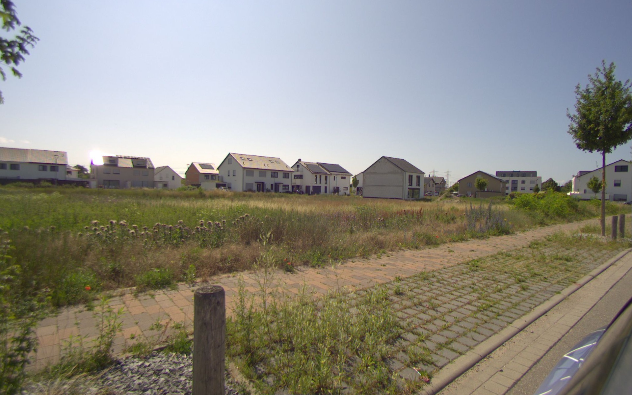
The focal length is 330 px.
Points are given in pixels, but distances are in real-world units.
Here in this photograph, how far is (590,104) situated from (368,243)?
10.8 m

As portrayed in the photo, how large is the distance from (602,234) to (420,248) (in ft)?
27.9

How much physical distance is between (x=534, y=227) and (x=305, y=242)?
37.8 ft

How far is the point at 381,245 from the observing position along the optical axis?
7949mm

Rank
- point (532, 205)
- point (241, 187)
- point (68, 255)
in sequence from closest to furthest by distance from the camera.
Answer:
point (68, 255) → point (532, 205) → point (241, 187)

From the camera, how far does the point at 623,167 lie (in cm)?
6499

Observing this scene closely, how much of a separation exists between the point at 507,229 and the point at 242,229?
33.2ft

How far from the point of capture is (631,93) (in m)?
10.7

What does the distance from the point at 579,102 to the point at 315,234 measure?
12380 millimetres

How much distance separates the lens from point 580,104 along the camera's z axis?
40.6 feet

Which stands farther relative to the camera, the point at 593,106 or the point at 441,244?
the point at 593,106

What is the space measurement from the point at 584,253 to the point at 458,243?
2.94 metres

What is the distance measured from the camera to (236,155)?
77748 mm

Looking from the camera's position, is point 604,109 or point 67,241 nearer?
point 67,241

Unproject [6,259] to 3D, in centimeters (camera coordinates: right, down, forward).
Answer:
(-369, 77, 395)

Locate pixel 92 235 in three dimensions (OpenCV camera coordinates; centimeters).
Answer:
(-381, 69, 567)

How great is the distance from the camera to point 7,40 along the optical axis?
1.70 metres

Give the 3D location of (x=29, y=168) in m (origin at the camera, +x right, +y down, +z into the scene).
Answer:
(-65.74, -5.76, 76.22)

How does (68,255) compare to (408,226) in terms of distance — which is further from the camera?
(408,226)

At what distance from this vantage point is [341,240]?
715 centimetres

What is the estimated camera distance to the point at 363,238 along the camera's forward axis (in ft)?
25.4

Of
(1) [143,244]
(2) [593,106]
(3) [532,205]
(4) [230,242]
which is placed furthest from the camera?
(3) [532,205]

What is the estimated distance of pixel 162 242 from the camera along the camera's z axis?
23.9 feet
